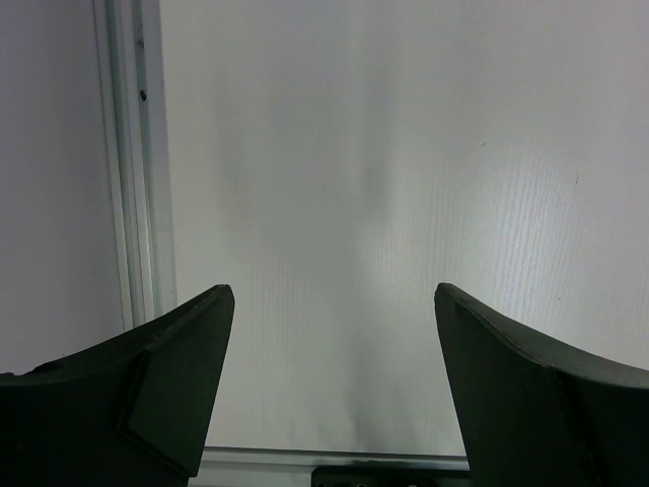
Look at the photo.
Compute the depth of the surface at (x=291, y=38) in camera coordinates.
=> Approx. 31.6 centimeters
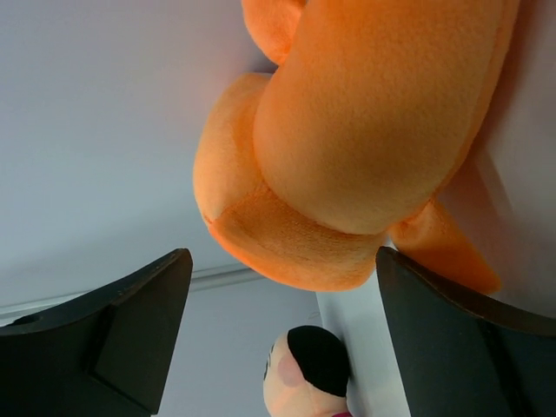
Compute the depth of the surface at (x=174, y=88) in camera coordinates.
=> Approx. 17.0 centimeters
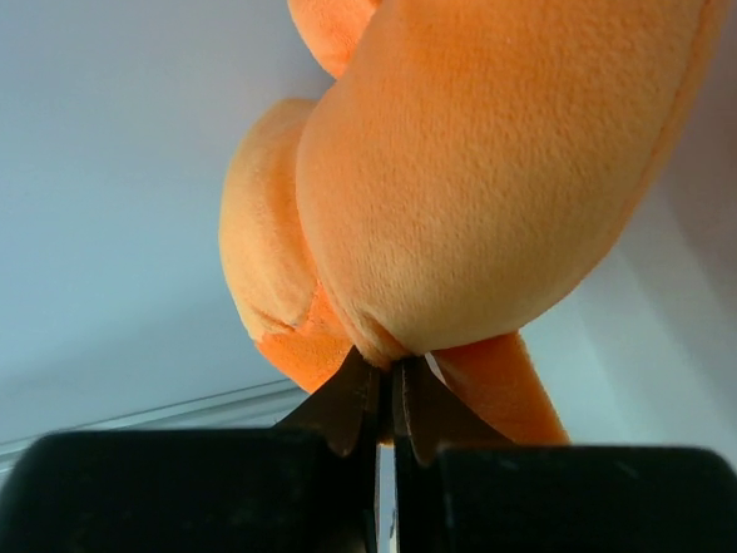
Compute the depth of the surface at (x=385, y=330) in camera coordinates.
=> Approx. 10.8 centimeters
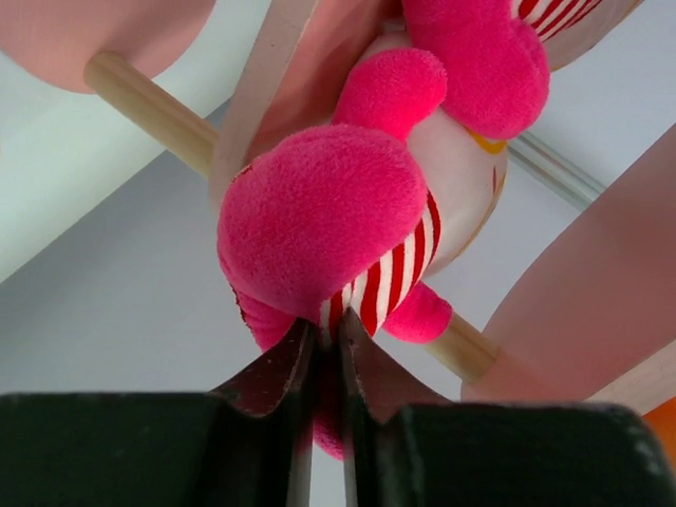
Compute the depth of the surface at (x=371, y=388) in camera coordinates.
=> Approx. 7.7 centimeters
